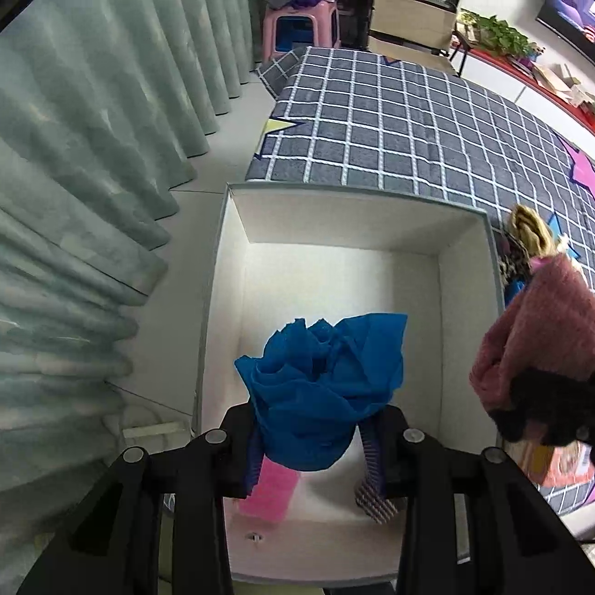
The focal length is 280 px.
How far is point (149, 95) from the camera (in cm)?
49.2
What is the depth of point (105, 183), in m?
0.472
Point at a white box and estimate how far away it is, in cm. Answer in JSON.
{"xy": [300, 251], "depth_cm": 26.5}
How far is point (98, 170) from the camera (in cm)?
44.2
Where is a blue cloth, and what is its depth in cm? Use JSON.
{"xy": [308, 389], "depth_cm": 7.9}
